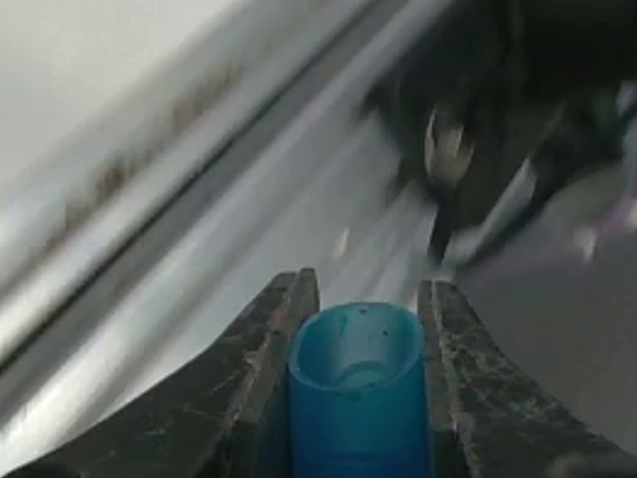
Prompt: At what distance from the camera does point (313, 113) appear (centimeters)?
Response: 30.8 cm

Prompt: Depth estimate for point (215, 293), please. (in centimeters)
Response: 27.7 cm

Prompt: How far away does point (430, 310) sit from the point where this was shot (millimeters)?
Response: 125 mm

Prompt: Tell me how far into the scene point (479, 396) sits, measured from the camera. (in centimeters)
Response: 9.5 cm

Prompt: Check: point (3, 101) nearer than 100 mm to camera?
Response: no

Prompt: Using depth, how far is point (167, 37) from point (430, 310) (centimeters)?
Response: 16.4 cm

